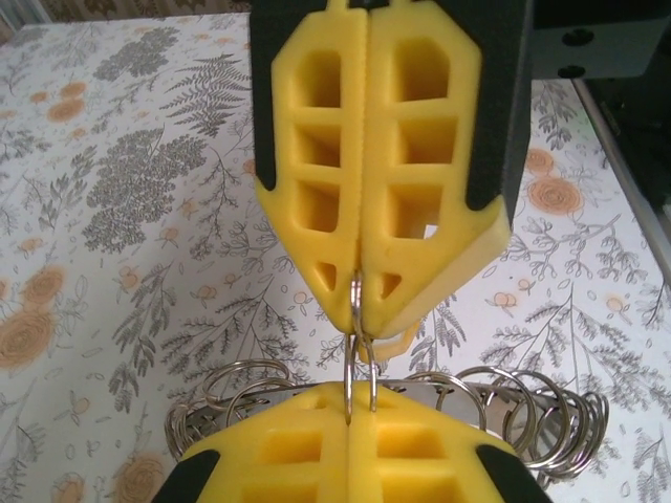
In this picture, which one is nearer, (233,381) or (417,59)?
(417,59)

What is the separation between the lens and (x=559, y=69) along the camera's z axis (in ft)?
0.353

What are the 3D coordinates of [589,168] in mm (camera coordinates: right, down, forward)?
(203, -68, 329)

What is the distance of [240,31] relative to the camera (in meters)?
0.519

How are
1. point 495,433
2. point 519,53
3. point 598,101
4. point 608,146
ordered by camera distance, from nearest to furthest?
point 519,53, point 495,433, point 608,146, point 598,101

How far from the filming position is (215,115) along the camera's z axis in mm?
414

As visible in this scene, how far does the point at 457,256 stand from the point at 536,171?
301 mm

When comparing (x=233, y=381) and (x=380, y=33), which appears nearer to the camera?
(x=380, y=33)

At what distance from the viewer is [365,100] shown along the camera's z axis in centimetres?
7.5

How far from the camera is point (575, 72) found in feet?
0.352

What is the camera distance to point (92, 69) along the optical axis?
49.4 cm

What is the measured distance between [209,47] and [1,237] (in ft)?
1.035

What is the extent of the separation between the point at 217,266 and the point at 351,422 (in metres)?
0.249

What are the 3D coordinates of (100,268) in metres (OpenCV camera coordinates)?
(-0.182, 0.013, 0.309)

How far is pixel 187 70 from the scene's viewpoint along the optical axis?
0.473m

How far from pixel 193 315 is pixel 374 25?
9.68 inches

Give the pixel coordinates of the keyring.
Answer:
(236,385)

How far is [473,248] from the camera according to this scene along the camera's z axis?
0.072m
